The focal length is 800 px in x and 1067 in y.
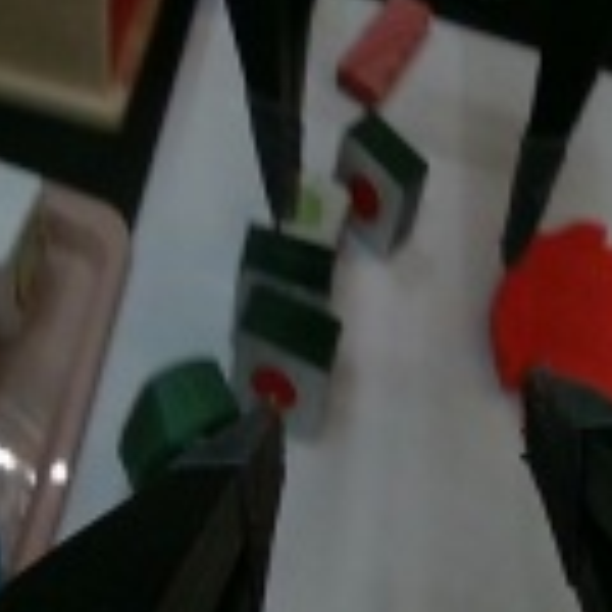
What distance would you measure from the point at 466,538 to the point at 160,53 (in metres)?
0.238

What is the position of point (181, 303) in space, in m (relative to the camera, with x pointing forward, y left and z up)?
(0.341, 0.051, 0.001)

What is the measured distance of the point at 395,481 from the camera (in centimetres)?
31.4

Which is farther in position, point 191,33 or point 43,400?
point 191,33

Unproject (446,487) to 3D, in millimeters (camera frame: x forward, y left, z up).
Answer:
(316, -56, -54)

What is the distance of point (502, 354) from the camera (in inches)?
13.61

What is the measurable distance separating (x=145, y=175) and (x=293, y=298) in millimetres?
105

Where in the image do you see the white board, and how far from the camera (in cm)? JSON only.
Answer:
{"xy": [430, 502], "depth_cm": 31.2}

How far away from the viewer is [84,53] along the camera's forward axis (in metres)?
0.367

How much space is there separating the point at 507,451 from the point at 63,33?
0.773ft

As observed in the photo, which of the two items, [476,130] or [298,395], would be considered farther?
[476,130]

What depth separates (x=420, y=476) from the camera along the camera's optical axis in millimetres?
317

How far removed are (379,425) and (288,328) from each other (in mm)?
56

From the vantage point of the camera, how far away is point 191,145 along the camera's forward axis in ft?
1.266

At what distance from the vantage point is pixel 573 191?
41.7cm

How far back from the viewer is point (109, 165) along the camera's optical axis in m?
0.372

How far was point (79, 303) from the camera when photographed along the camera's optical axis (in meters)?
0.333
